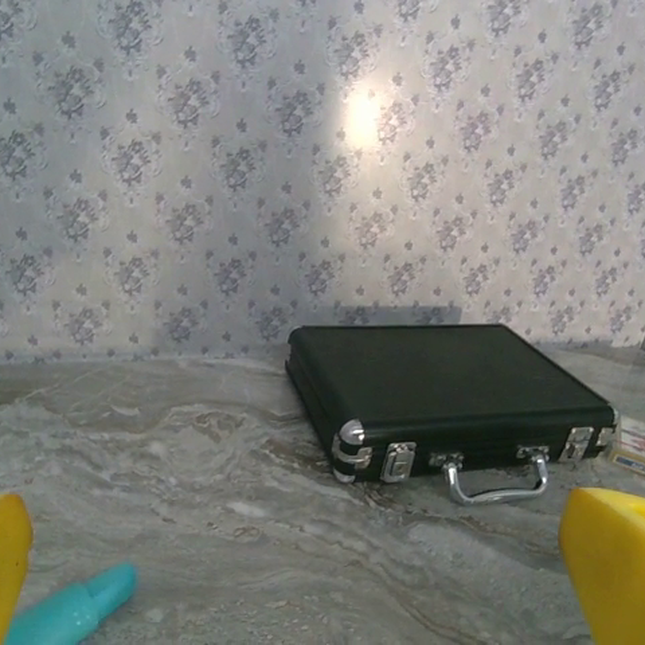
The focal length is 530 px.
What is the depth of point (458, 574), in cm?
40.1
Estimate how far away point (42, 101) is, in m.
0.523
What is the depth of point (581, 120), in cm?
67.5
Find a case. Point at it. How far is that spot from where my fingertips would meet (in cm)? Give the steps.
Where the fingertips would meet: pixel (292, 521), depth ~ 9.3 cm
Case: pixel (440, 383), depth ~ 52.8 cm
Forward = object depth - fingertip depth = 52.8 - 9.3 = 43.5 cm
Right of the fingertips ~ 15.4 cm
Down from the fingertips ~ 2.5 cm
Distance = sqrt(forward**2 + right**2 + down**2) = sqrt(43.5**2 + 15.4**2 + 2.5**2) = 46.2 cm
